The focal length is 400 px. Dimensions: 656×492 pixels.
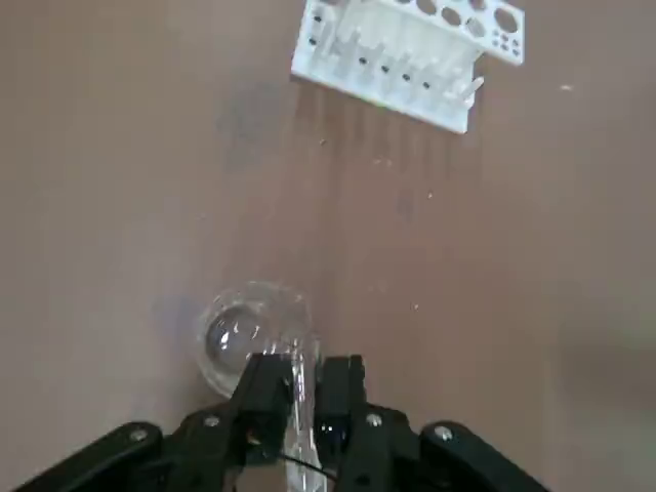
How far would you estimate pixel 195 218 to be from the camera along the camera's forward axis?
36.0 centimetres

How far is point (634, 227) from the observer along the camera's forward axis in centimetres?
54.0

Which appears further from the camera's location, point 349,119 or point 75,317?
point 349,119

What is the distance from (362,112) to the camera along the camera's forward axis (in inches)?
17.47

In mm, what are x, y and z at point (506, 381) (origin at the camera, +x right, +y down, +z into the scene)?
(188, 141, 422)

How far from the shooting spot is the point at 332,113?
1.415ft

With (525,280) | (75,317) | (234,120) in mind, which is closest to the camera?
(75,317)

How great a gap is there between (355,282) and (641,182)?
47.3 cm

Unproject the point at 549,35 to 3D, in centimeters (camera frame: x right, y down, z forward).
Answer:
(32.2, -31.6, 57.7)

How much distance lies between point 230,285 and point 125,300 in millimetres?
86

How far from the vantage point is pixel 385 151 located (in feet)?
1.45

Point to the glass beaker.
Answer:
[246,336]

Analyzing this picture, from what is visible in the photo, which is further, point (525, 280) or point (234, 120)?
point (525, 280)

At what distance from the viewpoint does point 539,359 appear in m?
0.44

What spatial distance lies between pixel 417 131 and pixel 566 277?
254 millimetres

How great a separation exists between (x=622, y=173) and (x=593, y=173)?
2.21 inches

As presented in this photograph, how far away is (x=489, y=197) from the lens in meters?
0.47

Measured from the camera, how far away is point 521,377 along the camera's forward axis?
0.43 metres
